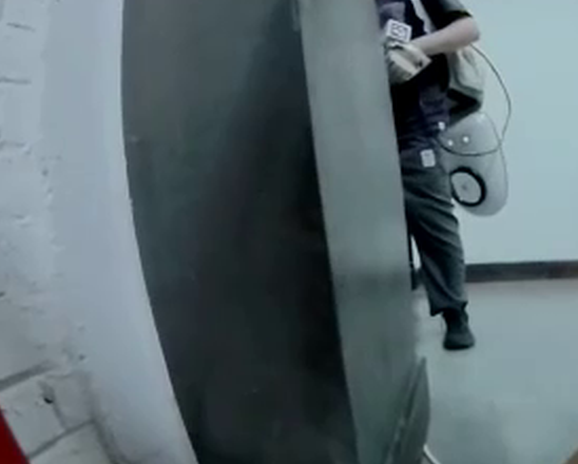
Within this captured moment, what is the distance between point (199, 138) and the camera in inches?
11.13

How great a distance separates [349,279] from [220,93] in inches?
7.35

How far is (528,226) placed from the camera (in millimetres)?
2296

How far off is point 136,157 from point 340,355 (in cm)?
26.9

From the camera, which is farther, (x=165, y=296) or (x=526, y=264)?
(x=526, y=264)

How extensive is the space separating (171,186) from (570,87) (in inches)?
123.26

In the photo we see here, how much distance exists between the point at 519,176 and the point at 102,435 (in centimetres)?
297.0

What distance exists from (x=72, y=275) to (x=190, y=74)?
0.669 feet

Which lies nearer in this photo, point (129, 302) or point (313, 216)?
point (313, 216)

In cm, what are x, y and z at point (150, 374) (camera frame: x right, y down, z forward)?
(-15.6, 14.4, 31.6)

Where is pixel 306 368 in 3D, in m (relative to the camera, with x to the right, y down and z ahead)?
(0.013, 0.109, 0.243)

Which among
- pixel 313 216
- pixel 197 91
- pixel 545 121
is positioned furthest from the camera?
pixel 545 121

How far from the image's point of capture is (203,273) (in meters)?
0.28

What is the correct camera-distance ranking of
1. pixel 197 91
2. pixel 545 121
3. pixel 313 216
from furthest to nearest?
1. pixel 545 121
2. pixel 197 91
3. pixel 313 216

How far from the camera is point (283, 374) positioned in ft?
0.83

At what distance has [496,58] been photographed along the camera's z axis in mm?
2263

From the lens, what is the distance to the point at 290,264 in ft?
0.81

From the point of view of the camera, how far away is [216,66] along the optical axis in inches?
10.83

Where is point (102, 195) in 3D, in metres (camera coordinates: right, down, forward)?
(-0.185, -0.045, 0.319)

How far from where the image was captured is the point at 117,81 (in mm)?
331

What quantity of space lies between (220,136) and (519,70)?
2.96 m

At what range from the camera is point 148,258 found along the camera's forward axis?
314mm

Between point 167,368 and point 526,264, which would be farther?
point 526,264
